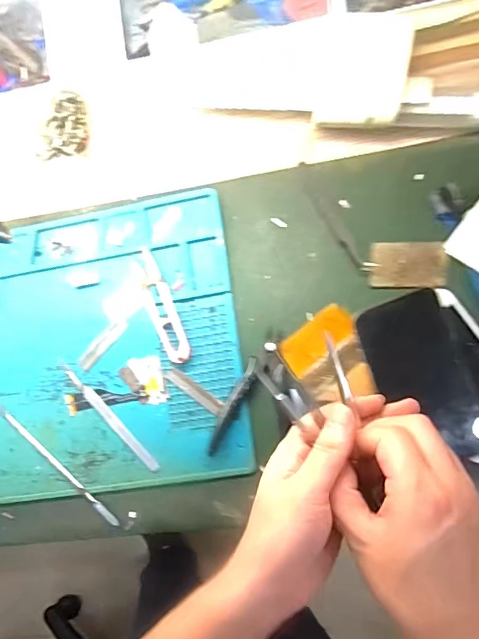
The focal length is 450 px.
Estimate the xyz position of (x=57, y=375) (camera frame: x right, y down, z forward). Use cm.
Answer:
(-16.8, 5.3, 40.5)

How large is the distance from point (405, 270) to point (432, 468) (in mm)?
197

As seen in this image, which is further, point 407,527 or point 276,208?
point 276,208

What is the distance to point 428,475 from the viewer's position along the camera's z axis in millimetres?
245

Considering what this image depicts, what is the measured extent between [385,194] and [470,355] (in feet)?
0.49

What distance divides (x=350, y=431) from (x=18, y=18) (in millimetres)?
462

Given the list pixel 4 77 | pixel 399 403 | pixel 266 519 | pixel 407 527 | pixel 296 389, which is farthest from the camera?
pixel 4 77

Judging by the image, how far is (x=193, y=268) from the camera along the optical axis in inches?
16.18

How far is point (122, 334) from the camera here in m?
0.41

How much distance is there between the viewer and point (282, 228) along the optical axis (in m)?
0.42

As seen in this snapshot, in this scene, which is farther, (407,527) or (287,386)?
(287,386)

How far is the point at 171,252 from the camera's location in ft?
1.35

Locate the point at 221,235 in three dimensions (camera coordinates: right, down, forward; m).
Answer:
(-0.017, -0.068, 0.411)

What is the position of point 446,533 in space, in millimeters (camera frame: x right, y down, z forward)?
(109, 113, 230)

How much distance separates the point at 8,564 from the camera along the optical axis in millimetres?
1142

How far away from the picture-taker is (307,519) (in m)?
0.25

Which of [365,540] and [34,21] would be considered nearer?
[365,540]

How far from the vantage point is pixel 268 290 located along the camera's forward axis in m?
0.41

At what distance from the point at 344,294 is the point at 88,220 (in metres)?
0.23

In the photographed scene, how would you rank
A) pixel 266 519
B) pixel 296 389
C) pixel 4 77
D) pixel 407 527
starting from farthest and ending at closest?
pixel 4 77 → pixel 296 389 → pixel 266 519 → pixel 407 527

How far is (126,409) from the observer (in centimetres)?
39.6

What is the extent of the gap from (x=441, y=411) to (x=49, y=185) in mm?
399

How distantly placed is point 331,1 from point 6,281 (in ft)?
1.16
